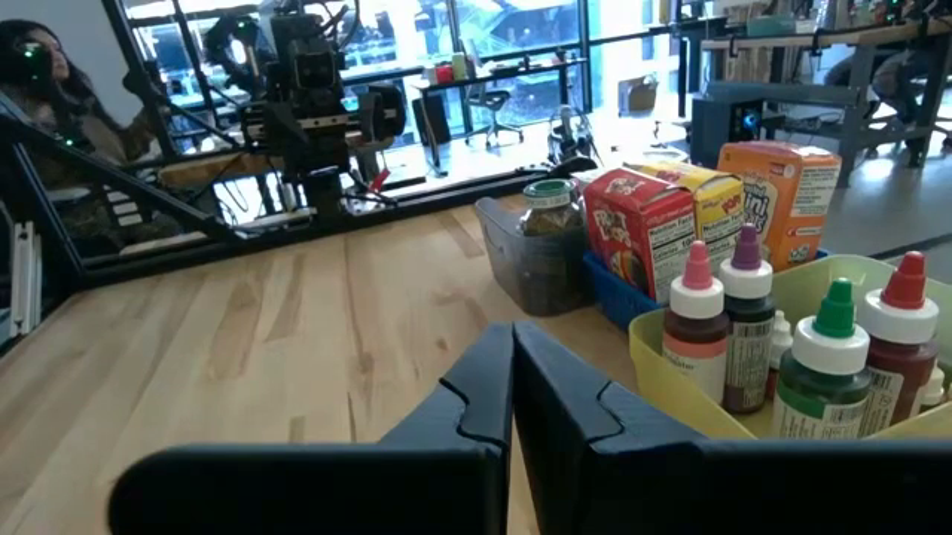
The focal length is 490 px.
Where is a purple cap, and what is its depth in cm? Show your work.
Position in the image: (745, 260)
Edge pixels: (743, 269), (755, 230)
Size in pixels = √((755 - 743)² + (269 - 230)²) = 41 px
True size ≈ 2.2 cm
Depth = focal length · true size / size in pixels = 490 · 2.2 / 41 = 26.3 cm
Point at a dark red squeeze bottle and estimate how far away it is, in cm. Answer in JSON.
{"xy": [897, 314], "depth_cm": 21.6}
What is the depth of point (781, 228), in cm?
34.4
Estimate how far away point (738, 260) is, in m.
0.27
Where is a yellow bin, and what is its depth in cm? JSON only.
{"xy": [801, 284], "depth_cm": 32.9}
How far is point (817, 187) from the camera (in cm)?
33.3
